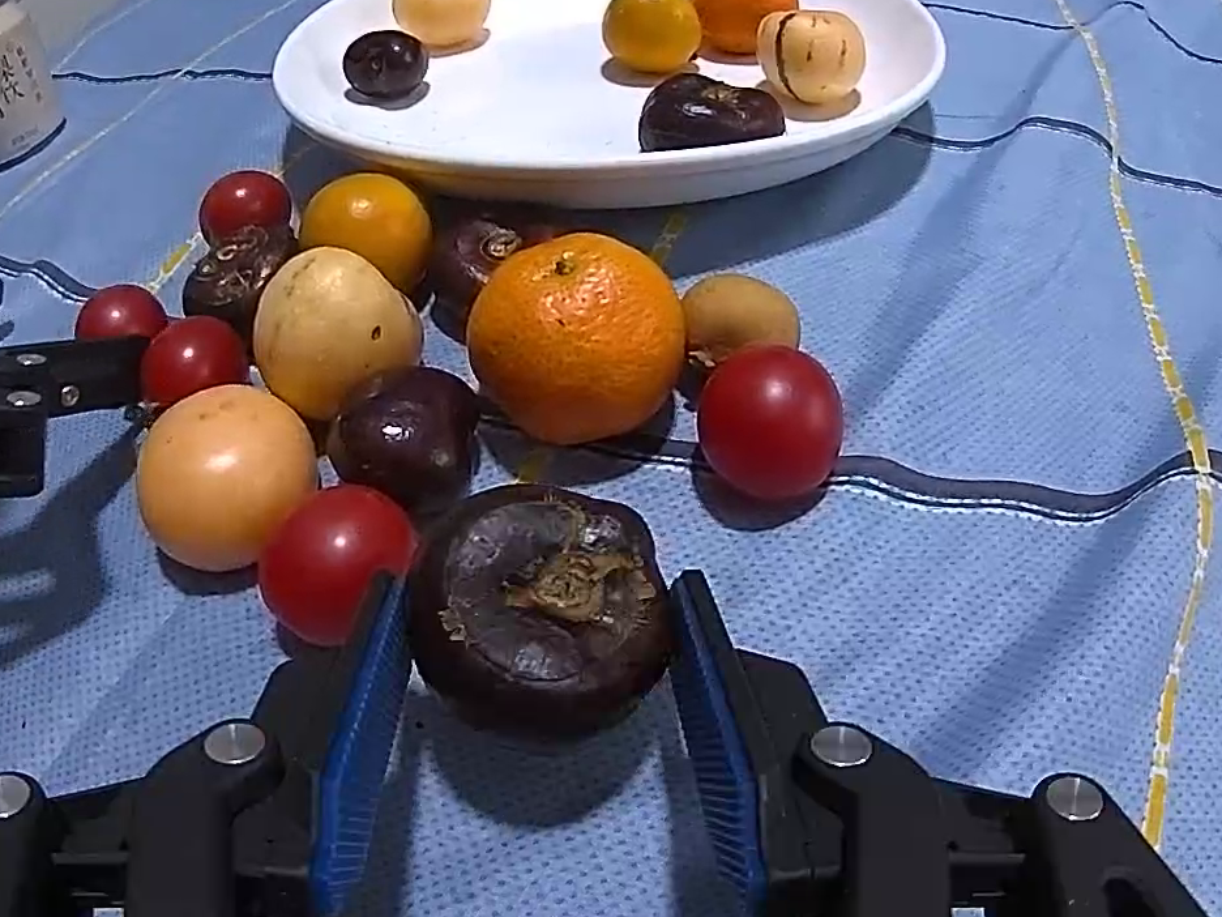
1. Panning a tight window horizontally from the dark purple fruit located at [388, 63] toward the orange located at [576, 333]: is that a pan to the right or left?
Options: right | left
right
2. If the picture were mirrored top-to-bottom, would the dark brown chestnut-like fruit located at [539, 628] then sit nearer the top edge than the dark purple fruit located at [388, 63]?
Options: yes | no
yes
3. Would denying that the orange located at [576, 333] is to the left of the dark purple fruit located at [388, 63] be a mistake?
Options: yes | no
no
